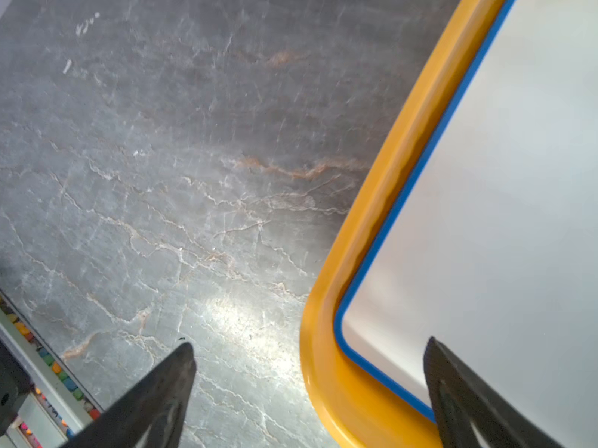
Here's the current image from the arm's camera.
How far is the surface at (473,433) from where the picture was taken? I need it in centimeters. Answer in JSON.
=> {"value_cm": 7.6}
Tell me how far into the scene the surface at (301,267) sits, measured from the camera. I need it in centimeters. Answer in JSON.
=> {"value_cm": 20.7}
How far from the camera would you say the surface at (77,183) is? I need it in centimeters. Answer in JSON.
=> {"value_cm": 27.6}
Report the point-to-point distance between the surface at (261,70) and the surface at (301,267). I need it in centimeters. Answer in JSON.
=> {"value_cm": 18.1}
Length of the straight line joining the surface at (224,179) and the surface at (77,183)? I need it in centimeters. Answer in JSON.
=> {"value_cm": 17.1}
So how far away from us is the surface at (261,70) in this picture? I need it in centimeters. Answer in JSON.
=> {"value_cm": 24.3}
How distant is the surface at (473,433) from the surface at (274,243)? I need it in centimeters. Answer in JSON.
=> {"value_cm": 16.4}
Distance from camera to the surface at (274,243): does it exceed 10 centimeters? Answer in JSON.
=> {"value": true}
